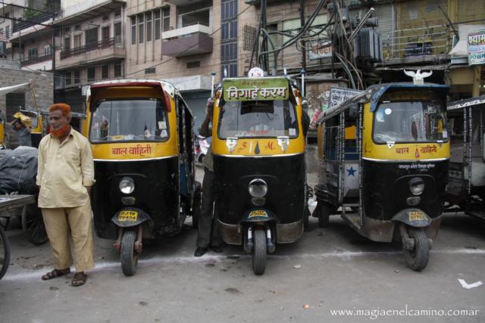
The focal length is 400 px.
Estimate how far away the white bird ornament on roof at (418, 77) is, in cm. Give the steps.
Endpoints: (403, 72), (432, 72)
Real span ≈ 39.7 cm
Span in the image = 432 − 403 = 29 px
Depth = focal length × real span / span in the image = 400 × 39.7 / 29 = 547.6 cm
